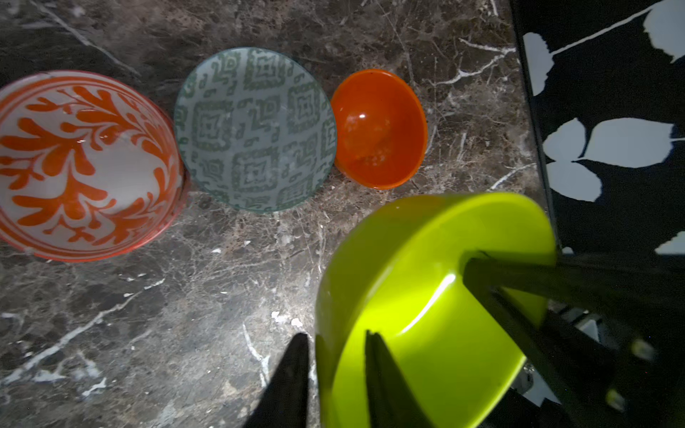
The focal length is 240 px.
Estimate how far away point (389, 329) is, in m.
0.138
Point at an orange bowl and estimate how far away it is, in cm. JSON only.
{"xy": [376, 104], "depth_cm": 27.0}
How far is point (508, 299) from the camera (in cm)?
11.7
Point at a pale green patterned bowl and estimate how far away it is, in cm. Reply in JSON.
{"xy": [255, 131], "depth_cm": 22.8}
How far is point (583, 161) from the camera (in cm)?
42.3
